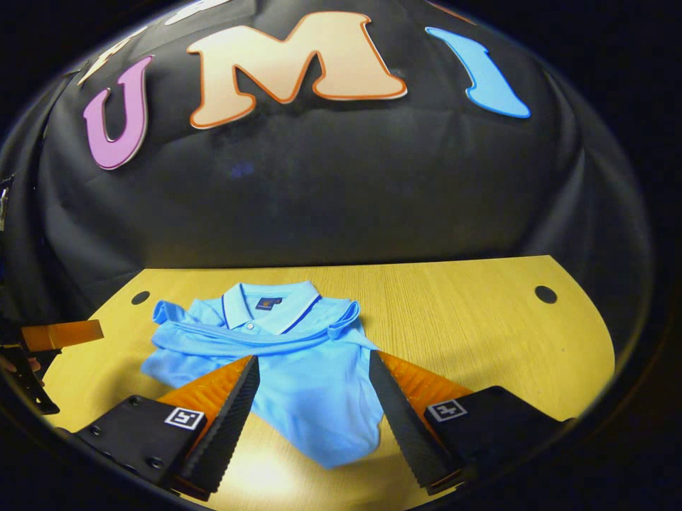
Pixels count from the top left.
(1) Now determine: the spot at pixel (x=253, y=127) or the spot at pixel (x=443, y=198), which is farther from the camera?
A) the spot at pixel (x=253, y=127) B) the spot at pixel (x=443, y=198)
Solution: B)
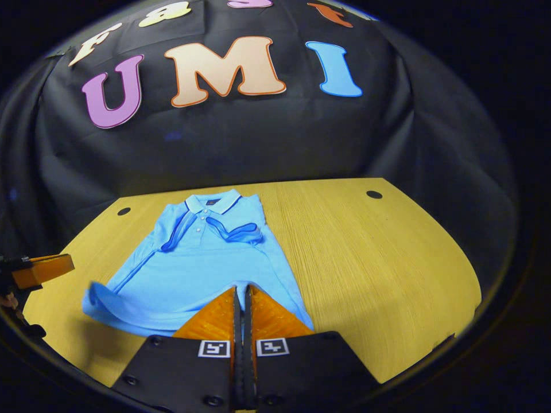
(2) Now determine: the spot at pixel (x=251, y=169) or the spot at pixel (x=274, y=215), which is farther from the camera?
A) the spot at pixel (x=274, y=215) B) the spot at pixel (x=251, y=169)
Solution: B)
